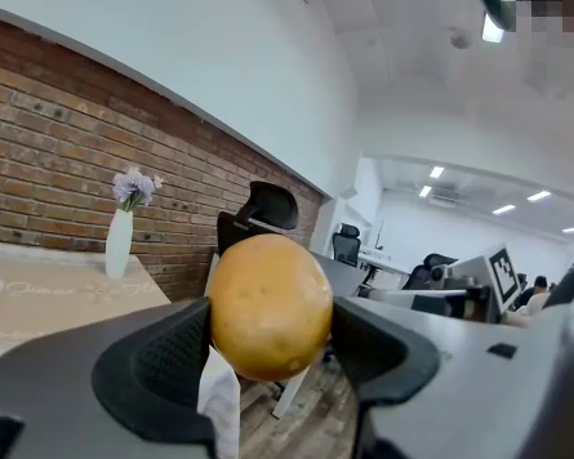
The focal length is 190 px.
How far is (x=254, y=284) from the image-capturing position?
83 millimetres

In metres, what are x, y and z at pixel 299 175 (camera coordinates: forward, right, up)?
(1.667, 0.117, 0.470)

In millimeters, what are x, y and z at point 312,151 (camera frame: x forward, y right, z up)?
(1702, 247, 717)

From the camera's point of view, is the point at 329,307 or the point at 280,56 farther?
the point at 280,56

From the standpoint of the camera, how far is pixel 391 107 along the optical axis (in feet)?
7.139

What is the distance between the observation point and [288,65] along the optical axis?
1090 millimetres

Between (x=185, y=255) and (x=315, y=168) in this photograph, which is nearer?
(x=185, y=255)

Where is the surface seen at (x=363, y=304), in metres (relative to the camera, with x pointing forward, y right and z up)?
(0.085, 0.034, -0.035)

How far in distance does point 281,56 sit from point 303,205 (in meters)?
1.462

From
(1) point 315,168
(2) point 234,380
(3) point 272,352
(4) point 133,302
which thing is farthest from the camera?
(1) point 315,168

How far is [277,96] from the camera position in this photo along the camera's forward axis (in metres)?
1.112

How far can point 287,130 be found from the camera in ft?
4.269

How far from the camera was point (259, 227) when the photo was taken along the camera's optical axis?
2.644ft

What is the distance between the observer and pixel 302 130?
1.466 meters

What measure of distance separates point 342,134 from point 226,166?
5.615 feet

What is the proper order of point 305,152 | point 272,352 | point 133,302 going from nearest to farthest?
point 272,352
point 133,302
point 305,152

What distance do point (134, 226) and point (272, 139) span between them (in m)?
0.963

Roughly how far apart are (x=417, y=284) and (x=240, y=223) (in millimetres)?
1709

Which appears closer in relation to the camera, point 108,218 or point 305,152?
point 108,218

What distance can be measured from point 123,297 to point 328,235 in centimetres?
230.6

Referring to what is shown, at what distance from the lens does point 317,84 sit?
1.478 m

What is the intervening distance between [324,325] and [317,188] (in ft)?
6.887

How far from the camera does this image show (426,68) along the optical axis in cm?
165.9
